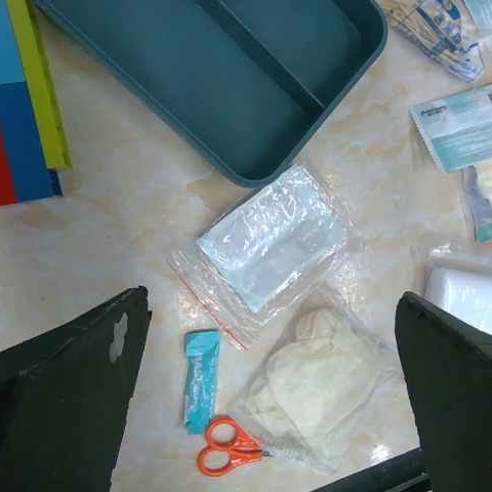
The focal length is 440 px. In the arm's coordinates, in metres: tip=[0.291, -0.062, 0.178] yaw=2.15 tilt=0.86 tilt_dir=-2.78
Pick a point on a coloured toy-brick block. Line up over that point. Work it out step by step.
Coloured toy-brick block: at (0, 113)
Spot straight below the gripper: (209, 266)
Offset right in the picture ~ -0.118 m
Offset up in the picture ~ 0.088 m
Picture right, in the arm's axes = (cos(yaw), sin(yaw)) = (cos(2.15), sin(2.15)) = (-0.547, 0.837)
Picture up, in the arm's axes = (-sin(yaw), cos(yaw)) = (-0.837, -0.547)
Move = offset right * picture right + offset up * picture up = -0.118 * (-0.547, 0.837) + 0.088 * (-0.837, -0.547) = (-0.009, -0.147) m
Goal = tip + move = (0.291, -0.062) + (-0.009, -0.147) = (0.282, -0.209) m
Distance to move = sqrt((-0.009)**2 + (-0.147)**2) = 0.147 m
Lined up to begin with (within 0.02 m)? 0.147 >= 0.02, so no
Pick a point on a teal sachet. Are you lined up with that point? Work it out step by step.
Teal sachet: at (202, 377)
Spot straight below the gripper: (209, 266)
Offset right in the picture ~ -0.005 m
Offset up in the picture ~ -0.077 m
Picture right, in the arm's axes = (cos(yaw), sin(yaw)) = (cos(2.15), sin(2.15)) = (-0.547, 0.837)
Picture up, in the arm's axes = (-sin(yaw), cos(yaw)) = (-0.837, -0.547)
Move = offset right * picture right + offset up * picture up = -0.005 * (-0.547, 0.837) + (-0.077) * (-0.837, -0.547) = (0.067, 0.038) m
Goal = tip + move = (0.291, -0.062) + (0.067, 0.038) = (0.358, -0.024) m
Distance to move = sqrt(0.067**2 + 0.038**2) = 0.077 m
Lined up (within 0.02 m)? 0.077 >= 0.02, so no
